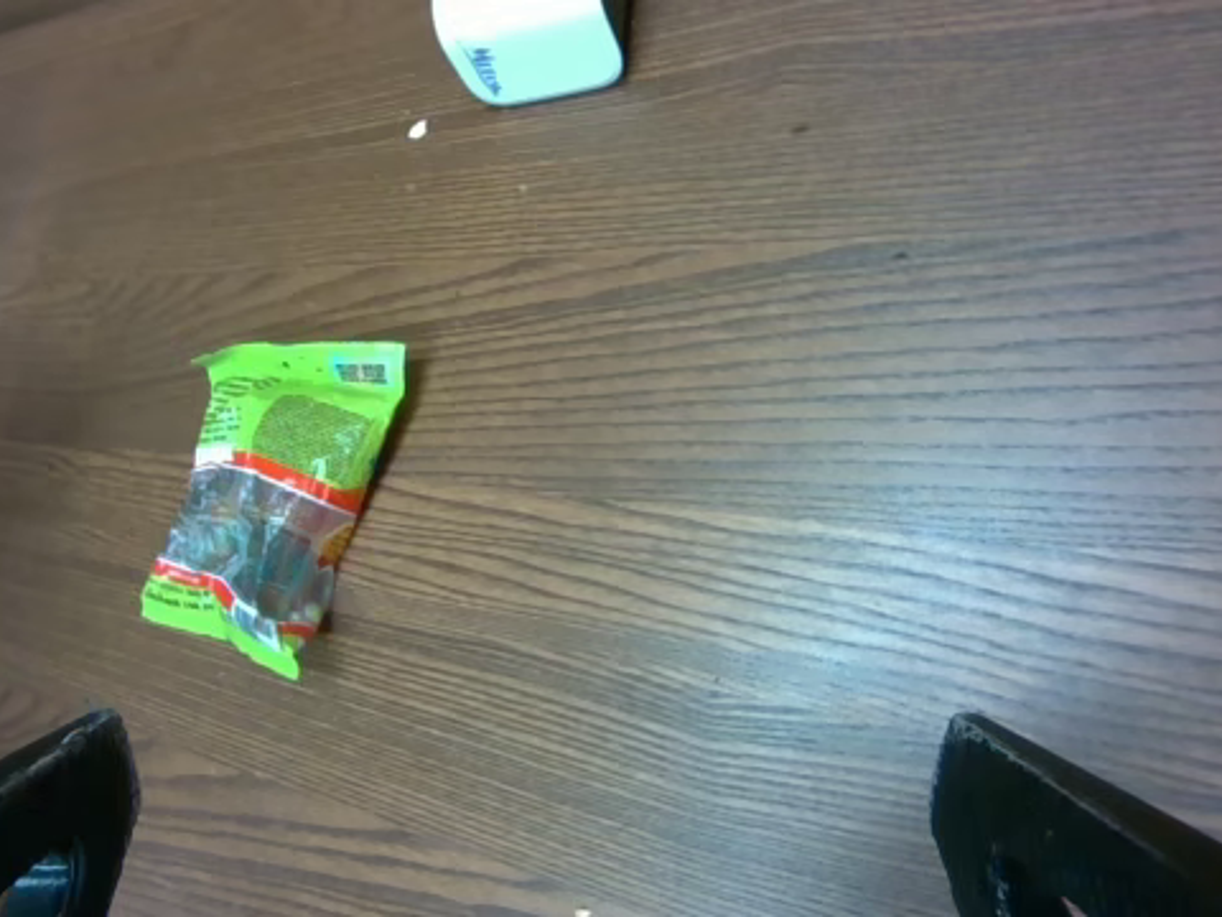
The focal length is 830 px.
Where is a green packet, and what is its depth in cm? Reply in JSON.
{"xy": [301, 396], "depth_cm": 43.4}
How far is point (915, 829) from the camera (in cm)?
29.2
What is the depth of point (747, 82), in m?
0.394
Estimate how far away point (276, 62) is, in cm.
56.4
